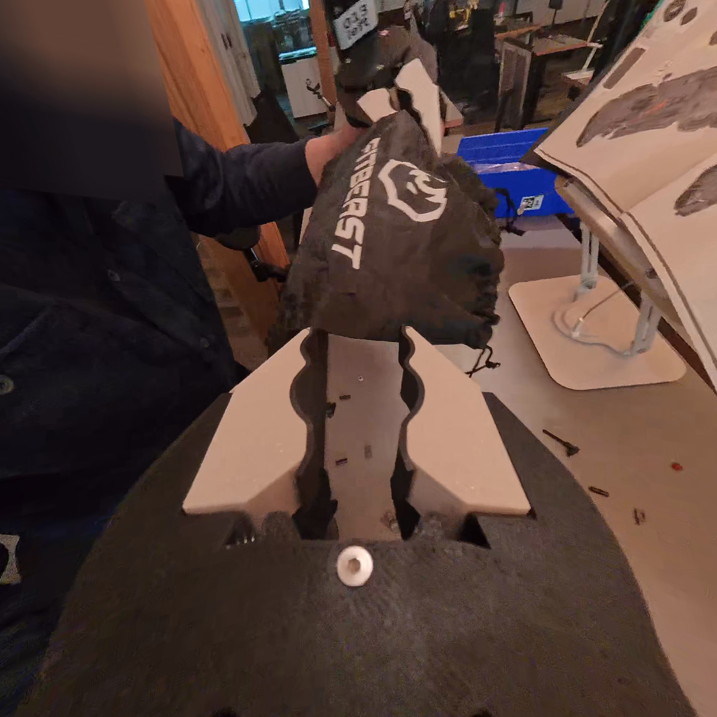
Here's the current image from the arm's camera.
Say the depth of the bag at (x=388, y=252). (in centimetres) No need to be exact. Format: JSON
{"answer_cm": 16}
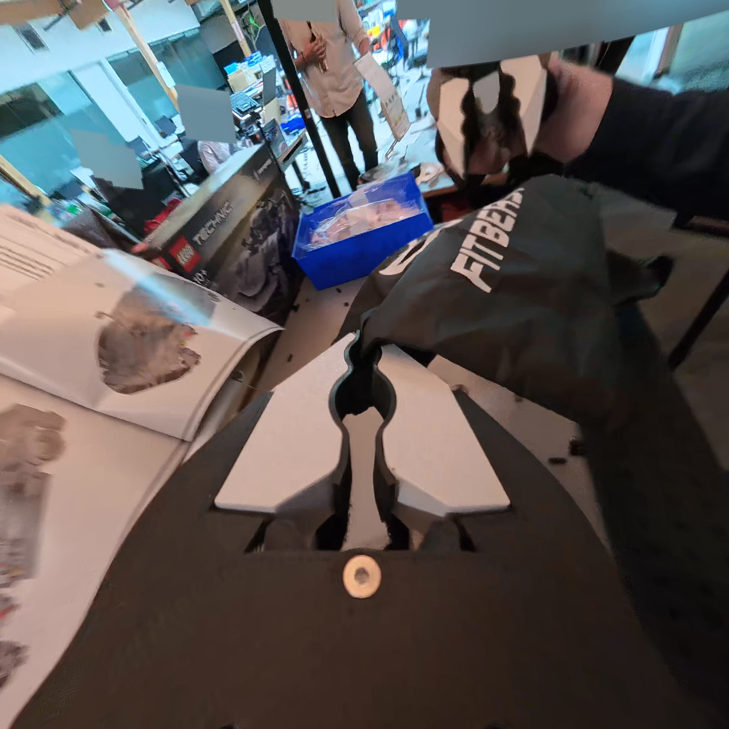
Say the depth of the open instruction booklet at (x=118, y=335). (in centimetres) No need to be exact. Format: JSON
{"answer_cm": 28}
